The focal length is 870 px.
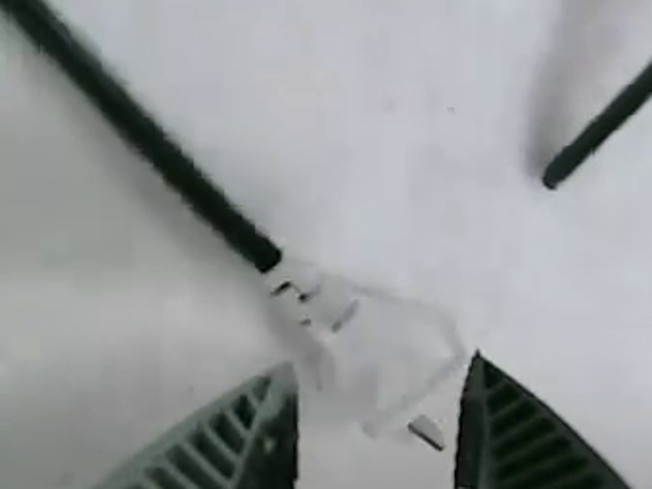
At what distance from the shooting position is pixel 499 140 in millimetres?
150

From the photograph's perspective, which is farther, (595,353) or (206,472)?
(595,353)

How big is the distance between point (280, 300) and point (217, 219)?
24 millimetres

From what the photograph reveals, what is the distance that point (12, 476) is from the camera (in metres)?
0.179

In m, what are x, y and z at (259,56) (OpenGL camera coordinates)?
(-0.010, 0.029, -0.134)

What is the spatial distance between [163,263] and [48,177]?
25 millimetres

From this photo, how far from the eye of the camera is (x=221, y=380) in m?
0.174

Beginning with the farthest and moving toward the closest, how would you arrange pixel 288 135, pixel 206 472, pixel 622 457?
pixel 622 457
pixel 288 135
pixel 206 472

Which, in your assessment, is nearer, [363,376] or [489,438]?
[489,438]

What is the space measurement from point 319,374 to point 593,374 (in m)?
0.057

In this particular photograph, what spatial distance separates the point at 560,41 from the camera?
0.141 metres

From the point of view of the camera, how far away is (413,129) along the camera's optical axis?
0.147m

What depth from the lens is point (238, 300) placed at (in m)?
0.164

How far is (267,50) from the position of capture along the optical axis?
13.3 cm

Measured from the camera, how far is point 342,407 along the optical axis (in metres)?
0.176

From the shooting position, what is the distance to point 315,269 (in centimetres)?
15.7

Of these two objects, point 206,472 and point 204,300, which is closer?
point 206,472

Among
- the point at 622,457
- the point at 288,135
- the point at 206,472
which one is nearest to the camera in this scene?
the point at 206,472

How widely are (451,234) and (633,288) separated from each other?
0.039 m

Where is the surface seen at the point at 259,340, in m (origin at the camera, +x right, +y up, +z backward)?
(-0.013, -0.019, -0.170)

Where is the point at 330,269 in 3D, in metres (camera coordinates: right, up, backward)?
(0.001, -0.005, -0.157)

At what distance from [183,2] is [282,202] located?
0.038m

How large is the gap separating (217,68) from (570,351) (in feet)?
0.302
